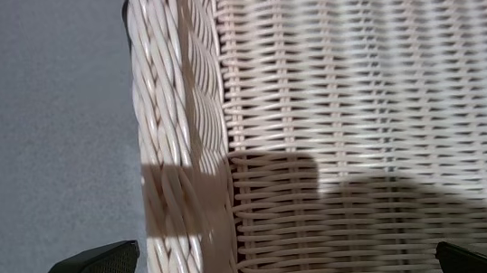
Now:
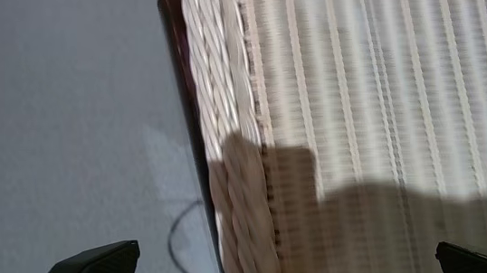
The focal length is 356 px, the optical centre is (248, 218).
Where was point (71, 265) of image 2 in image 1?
on the gripper
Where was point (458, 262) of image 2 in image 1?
on the gripper
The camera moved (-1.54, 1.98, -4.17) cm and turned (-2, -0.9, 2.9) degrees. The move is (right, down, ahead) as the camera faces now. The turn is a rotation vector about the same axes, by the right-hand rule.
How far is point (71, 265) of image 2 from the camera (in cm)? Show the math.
Match in image 1: it moves with the camera, so can't triangulate
Depth by eye ~ 8.3 cm
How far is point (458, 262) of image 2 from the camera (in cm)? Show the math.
Match in image 1: it moves with the camera, so can't triangulate
Depth by eye ~ 10.2 cm
